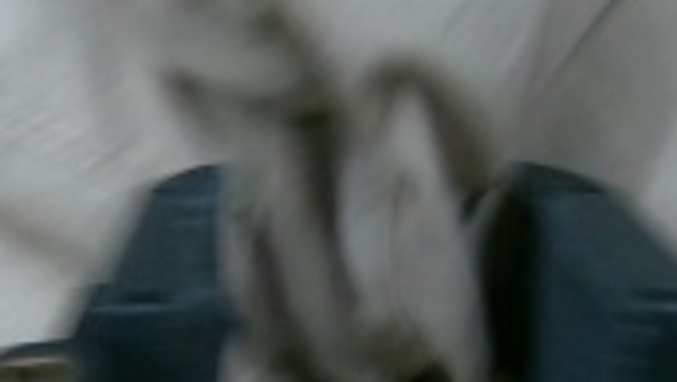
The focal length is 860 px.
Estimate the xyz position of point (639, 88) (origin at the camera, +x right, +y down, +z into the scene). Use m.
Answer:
(0.043, -0.014, 0.125)

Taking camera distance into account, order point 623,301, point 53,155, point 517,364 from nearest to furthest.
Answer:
1. point 623,301
2. point 517,364
3. point 53,155

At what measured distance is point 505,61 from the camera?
11.6 centimetres

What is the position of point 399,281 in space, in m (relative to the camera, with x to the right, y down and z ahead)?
(0.007, 0.011, 0.103)

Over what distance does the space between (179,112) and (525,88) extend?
4.9 cm

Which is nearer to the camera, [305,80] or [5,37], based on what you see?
[305,80]

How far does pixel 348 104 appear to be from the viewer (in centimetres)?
11.1

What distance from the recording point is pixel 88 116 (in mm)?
129

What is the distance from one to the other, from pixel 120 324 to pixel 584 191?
0.182 feet

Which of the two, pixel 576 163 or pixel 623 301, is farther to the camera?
pixel 576 163

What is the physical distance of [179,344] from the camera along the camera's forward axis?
0.076m

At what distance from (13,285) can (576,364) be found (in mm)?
84

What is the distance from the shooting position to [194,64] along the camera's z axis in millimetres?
124

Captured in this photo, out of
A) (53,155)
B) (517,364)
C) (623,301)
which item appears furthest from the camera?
(53,155)

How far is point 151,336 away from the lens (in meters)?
0.076

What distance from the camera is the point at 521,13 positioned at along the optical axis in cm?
12.0

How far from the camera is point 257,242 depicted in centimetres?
11.0

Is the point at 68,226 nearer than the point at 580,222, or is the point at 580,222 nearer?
the point at 580,222

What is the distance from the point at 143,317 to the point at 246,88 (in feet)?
0.166

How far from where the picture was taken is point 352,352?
105mm

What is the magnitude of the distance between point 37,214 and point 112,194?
1.2cm

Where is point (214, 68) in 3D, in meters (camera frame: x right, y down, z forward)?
(-0.018, -0.017, 0.123)

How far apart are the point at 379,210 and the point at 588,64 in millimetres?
42
